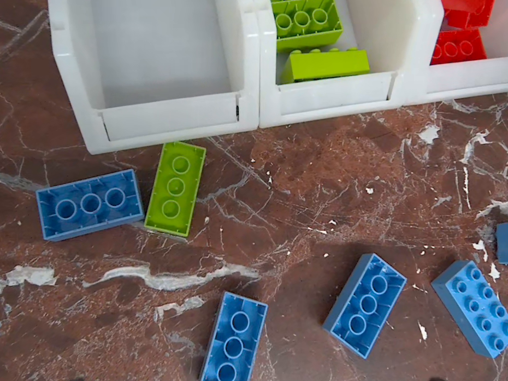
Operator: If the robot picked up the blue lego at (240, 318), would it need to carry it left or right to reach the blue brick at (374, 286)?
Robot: right
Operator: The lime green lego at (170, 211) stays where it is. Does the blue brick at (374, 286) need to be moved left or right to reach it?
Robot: left
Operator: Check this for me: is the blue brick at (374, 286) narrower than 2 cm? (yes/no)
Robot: no
